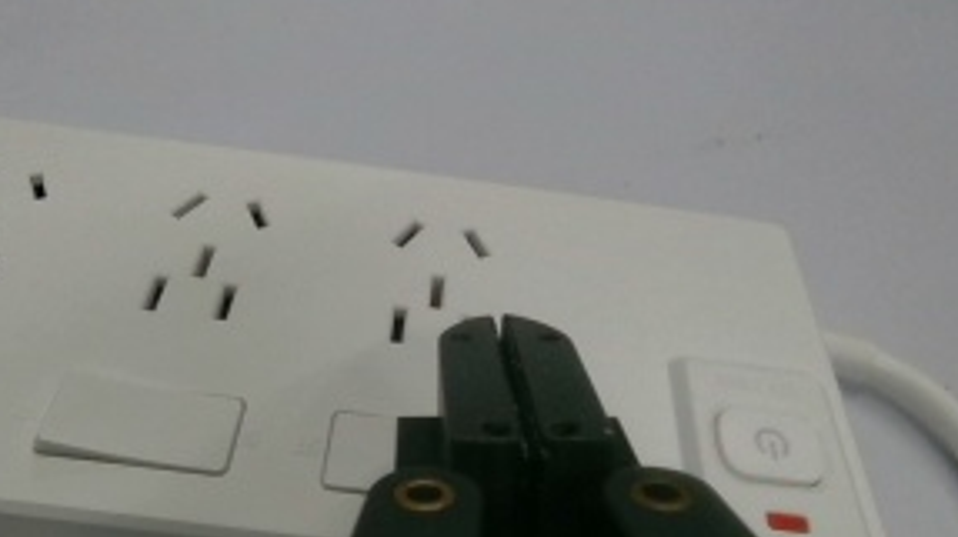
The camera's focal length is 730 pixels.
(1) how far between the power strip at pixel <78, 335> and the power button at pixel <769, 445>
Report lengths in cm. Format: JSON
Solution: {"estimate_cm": 12}
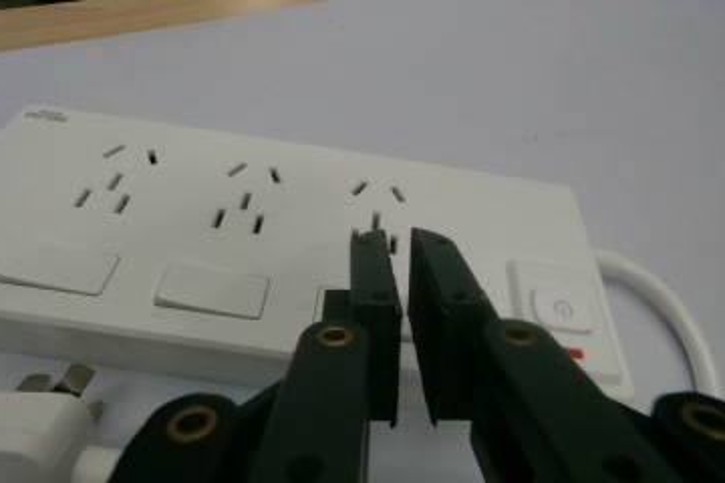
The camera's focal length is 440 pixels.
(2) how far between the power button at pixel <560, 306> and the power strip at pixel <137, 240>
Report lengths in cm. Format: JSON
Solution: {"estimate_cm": 13}
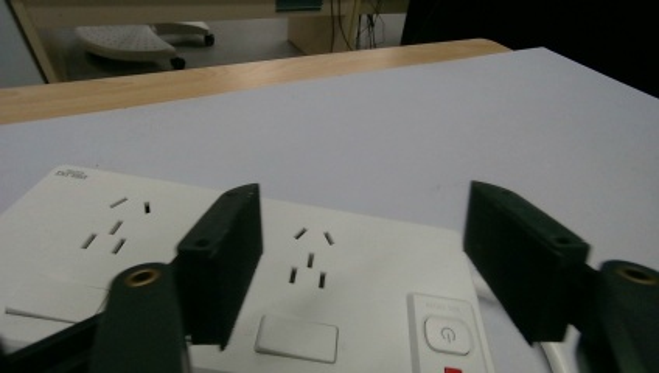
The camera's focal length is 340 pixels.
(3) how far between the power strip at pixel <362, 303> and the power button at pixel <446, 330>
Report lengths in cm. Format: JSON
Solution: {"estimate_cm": 3}
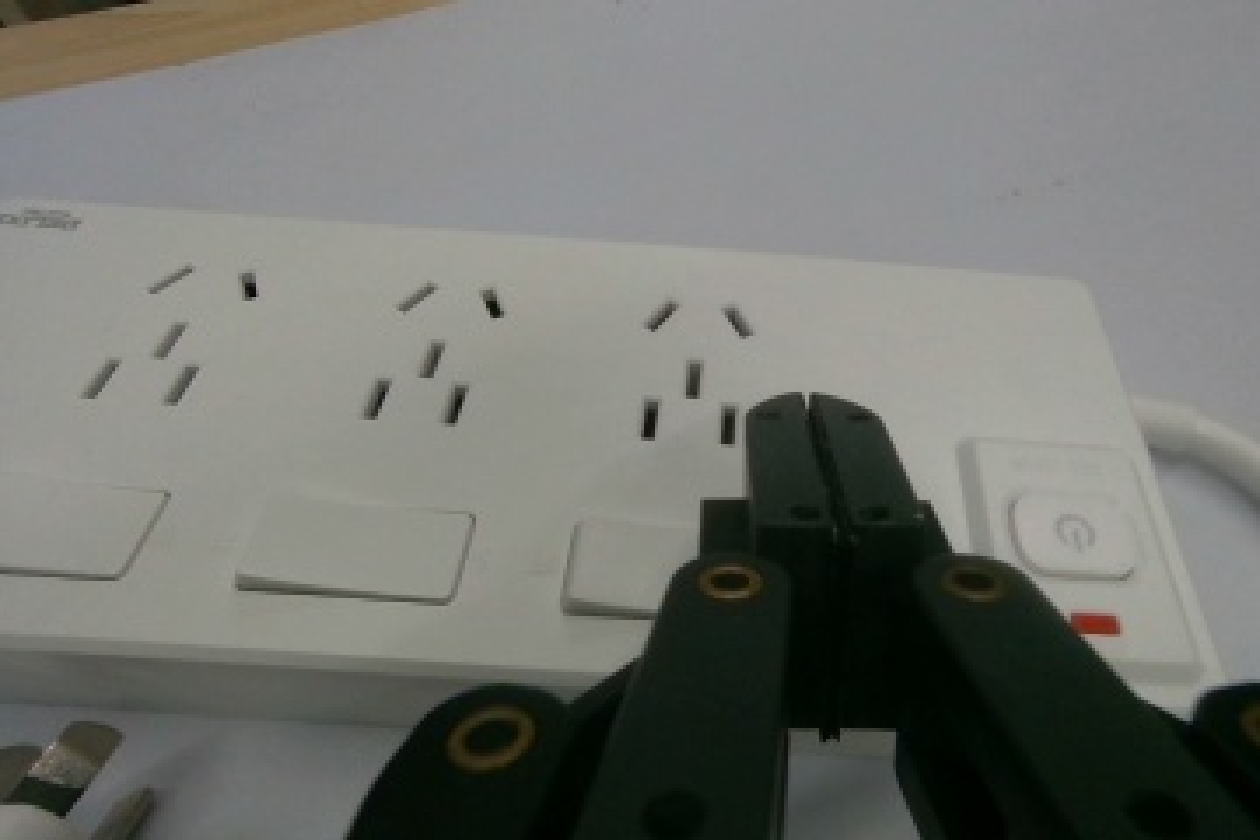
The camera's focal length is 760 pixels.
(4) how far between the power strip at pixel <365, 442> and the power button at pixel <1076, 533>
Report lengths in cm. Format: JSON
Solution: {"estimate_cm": 11}
